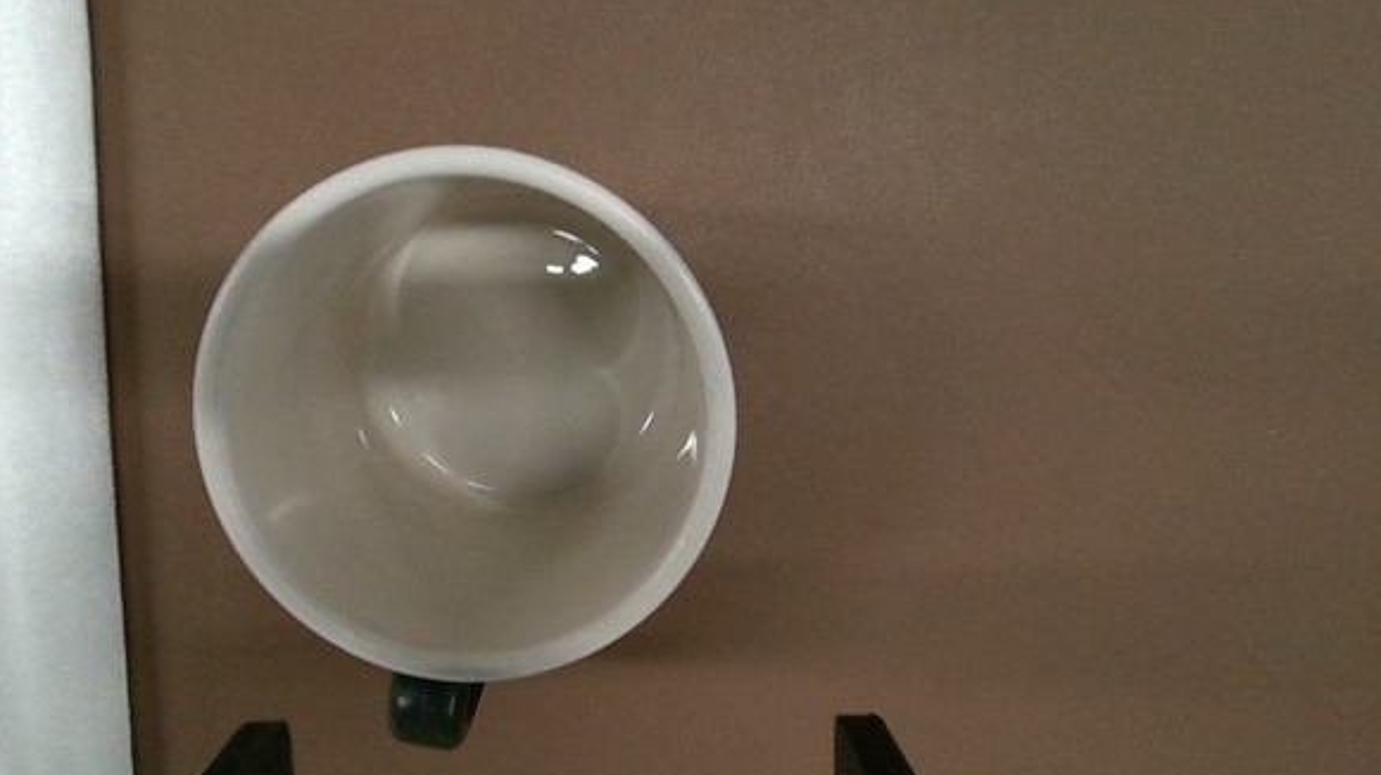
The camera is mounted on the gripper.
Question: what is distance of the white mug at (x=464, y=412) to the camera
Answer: Roughly 247 mm from the viewpoint.

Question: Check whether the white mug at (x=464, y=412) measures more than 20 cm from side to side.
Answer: Nope.

